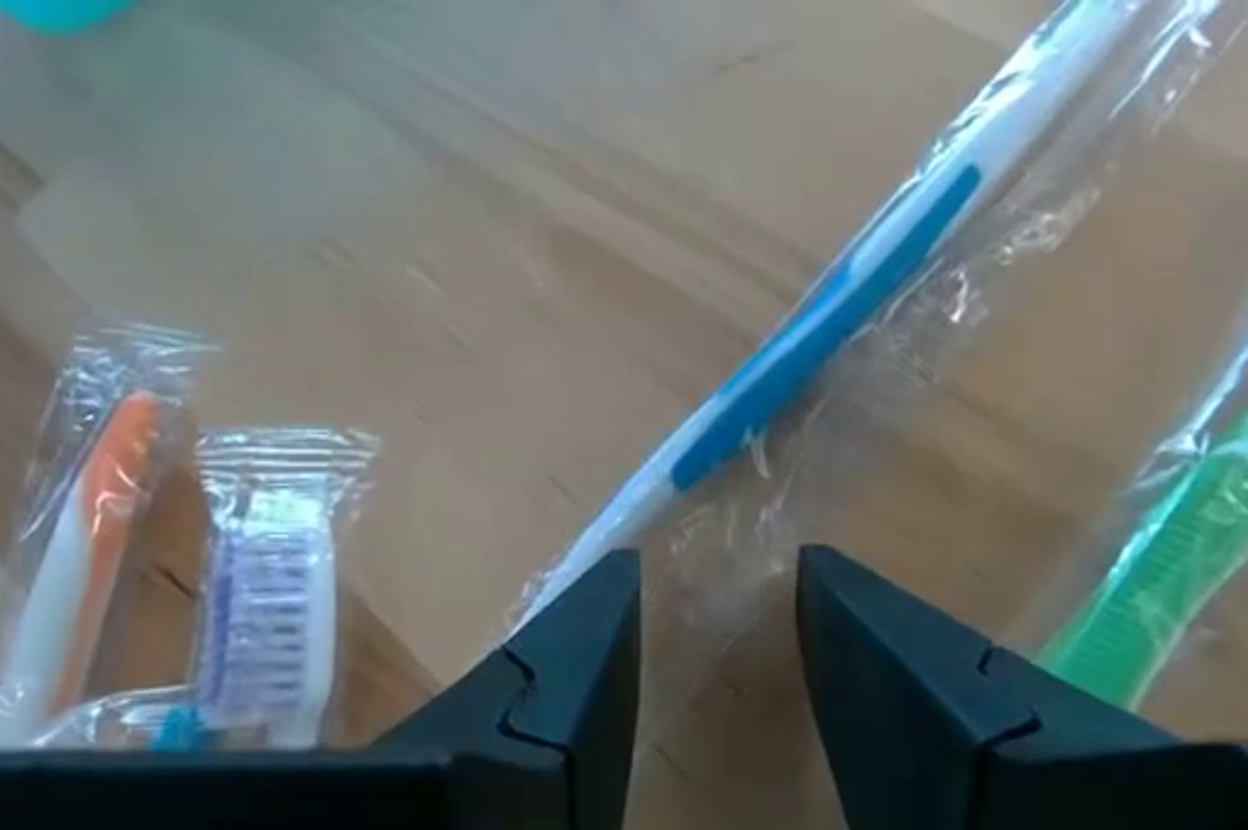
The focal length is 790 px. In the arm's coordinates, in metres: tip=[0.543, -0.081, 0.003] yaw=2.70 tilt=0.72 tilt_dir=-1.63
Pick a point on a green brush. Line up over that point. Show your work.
Green brush: pixel (1207, 526)
Going straight down, the gripper lands at: (741, 576)
Offset right in the picture ≈ 0.060 m
Offset up in the picture ≈ 0.004 m
Picture right, in the arm's axes = (cos(yaw), sin(yaw)) = (cos(2.70), sin(2.70)) = (-0.904, 0.427)
Picture up, in the arm's axes = (-sin(yaw), cos(yaw)) = (-0.427, -0.904)
Move = offset right · picture right + offset up · picture up = 0.060 · (-0.904, 0.427) + 0.004 · (-0.427, -0.904) = (-0.056, 0.022) m
New position = tip + move = (0.543, -0.081) + (-0.056, 0.022) = (0.487, -0.059) m
Length of the move = √((-0.056)² + 0.022²) = 0.060 m
Lined up before the move (within 0.02 m)? 0.060 ≥ 0.02, so no
